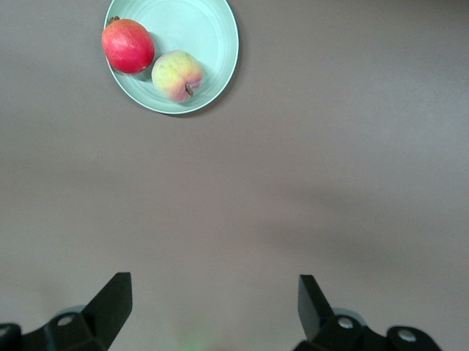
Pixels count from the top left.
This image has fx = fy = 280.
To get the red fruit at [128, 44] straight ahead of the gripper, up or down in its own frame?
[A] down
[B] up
B
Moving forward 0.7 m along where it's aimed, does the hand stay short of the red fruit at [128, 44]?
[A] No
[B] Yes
A
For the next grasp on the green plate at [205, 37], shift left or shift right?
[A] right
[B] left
B
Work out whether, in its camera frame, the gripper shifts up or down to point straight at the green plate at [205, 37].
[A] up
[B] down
A
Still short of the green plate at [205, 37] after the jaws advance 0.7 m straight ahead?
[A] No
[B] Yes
A
